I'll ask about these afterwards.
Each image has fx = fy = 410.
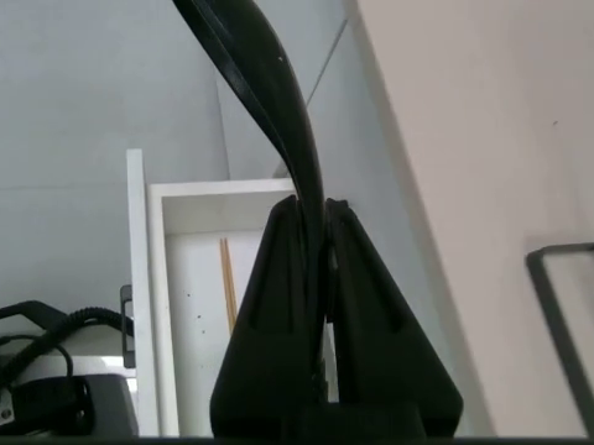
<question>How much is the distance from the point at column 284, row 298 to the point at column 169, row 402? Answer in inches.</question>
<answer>Just about 15 inches.</answer>
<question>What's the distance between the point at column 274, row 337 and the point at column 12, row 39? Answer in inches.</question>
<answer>It comes to 54 inches.</answer>
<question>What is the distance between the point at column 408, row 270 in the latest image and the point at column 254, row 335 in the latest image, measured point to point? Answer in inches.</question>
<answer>Just about 9 inches.</answer>
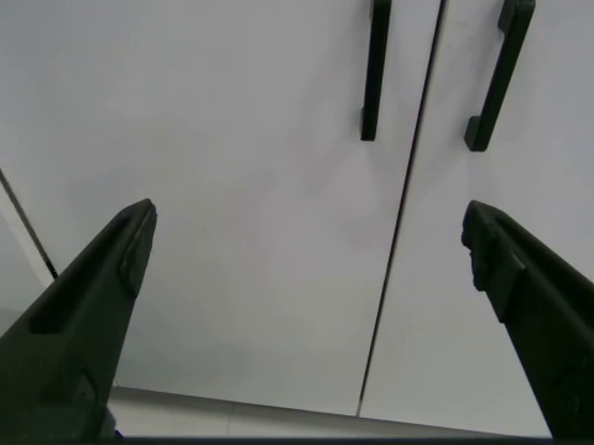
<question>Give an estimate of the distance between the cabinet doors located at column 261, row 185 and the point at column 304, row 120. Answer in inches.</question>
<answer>Approximately 3 inches.</answer>
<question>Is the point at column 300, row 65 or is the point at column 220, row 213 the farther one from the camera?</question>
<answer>The point at column 220, row 213 is deeper.</answer>
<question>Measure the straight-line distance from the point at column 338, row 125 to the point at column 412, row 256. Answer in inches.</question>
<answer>About 7 inches, straight-line.</answer>
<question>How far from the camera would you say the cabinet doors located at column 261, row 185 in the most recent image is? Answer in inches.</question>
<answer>The cabinet doors located at column 261, row 185 in the most recent image sits about 15 inches away.</answer>
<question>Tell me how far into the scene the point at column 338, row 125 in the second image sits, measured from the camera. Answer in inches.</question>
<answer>It's 14 inches away.</answer>
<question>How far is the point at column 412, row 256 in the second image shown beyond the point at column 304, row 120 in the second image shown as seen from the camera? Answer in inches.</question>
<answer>4 inches more distance.</answer>
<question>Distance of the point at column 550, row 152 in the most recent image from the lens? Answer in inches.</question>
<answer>Approximately 14 inches.</answer>
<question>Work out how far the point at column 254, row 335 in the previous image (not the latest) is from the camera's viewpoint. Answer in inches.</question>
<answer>About 3 inches from the camera.</answer>
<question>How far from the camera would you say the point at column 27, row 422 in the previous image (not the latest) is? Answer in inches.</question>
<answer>I'd say 24 inches.</answer>
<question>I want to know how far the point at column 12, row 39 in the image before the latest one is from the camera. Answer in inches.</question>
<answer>Its depth is about 43 inches.</answer>
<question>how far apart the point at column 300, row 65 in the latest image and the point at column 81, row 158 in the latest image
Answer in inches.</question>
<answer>About 9 inches, straight-line.</answer>
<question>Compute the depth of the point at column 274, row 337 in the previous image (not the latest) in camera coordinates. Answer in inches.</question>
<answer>The point at column 274, row 337 in the previous image (not the latest) sits about 3 inches away.</answer>
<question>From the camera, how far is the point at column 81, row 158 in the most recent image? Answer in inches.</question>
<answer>Around 15 inches.</answer>
